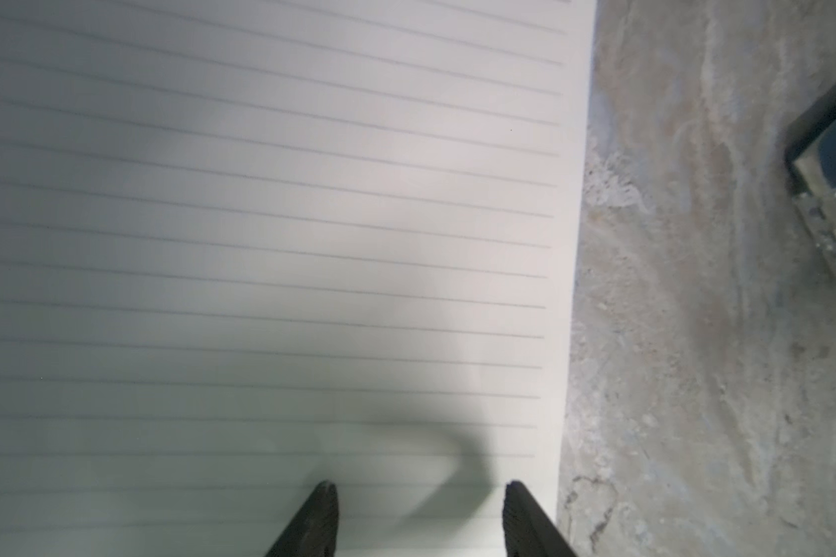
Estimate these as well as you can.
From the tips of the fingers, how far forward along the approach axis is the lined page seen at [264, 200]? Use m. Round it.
0.03 m
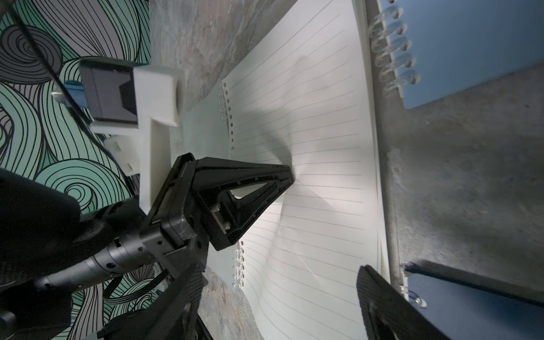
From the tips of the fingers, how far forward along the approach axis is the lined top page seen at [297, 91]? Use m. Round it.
0.12 m
